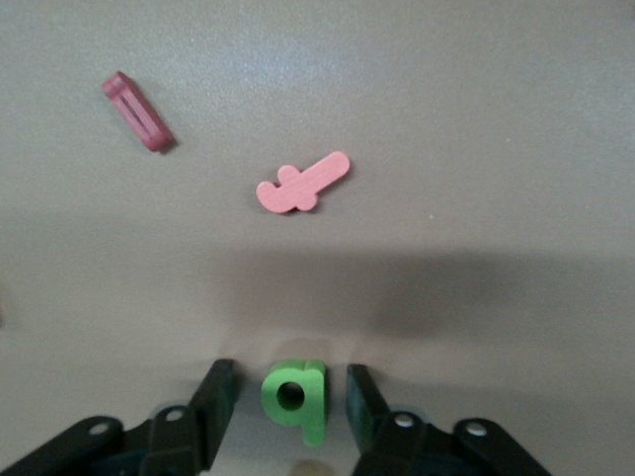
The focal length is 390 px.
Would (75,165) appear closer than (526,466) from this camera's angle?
No

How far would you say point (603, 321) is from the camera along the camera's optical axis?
144 mm

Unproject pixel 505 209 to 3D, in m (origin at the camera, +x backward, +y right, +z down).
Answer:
(-0.140, 0.068, -0.010)

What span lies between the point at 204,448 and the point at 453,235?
0.11m

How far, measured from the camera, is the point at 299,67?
13.8 cm

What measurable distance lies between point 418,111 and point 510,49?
1.45 inches

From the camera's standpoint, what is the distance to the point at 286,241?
147 millimetres

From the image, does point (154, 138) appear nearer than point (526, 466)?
No

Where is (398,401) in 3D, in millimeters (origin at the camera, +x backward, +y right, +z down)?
(-153, 32, 64)

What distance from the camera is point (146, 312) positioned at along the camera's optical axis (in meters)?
0.15

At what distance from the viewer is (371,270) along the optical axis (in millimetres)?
147

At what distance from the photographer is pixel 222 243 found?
0.15 m

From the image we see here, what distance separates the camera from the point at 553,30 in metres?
0.13

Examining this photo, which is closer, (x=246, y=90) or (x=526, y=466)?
(x=526, y=466)

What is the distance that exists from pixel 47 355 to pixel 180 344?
5.7cm

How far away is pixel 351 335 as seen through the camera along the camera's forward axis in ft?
0.49

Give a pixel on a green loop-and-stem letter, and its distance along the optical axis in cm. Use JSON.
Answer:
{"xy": [294, 400], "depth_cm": 15.5}

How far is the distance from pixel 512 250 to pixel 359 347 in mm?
68
